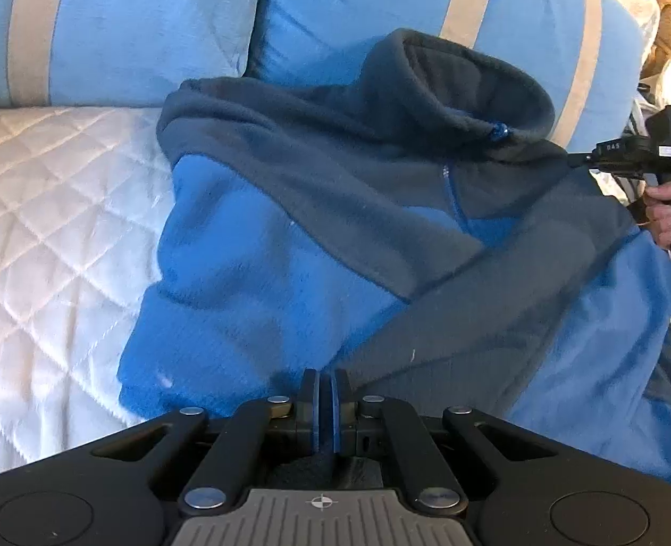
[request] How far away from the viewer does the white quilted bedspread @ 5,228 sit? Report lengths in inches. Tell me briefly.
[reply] From where the picture was taken, the white quilted bedspread @ 5,228 is about 7.3 in away.
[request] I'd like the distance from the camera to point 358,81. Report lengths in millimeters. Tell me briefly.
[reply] The z-distance from the camera to point 358,81 is 305 mm.
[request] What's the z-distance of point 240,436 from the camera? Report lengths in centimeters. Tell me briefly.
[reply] From the lens, point 240,436 is about 7.9 cm away.
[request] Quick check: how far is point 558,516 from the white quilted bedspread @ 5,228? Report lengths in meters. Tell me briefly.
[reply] Point 558,516 and the white quilted bedspread @ 5,228 sit about 0.291 m from each other.
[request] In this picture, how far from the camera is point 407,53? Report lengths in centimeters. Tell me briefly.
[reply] Along the camera's viewing axis, point 407,53 is 32.8 cm out.
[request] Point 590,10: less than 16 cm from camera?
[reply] nope
